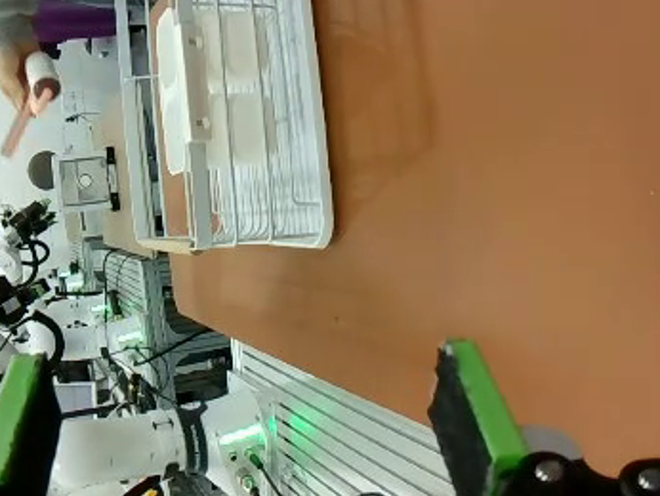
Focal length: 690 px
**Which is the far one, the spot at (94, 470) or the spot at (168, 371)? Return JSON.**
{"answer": "spot at (168, 371)"}

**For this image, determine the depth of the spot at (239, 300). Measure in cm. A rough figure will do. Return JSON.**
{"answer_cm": 105}

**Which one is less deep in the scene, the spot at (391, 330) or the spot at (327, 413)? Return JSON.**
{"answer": "spot at (391, 330)"}

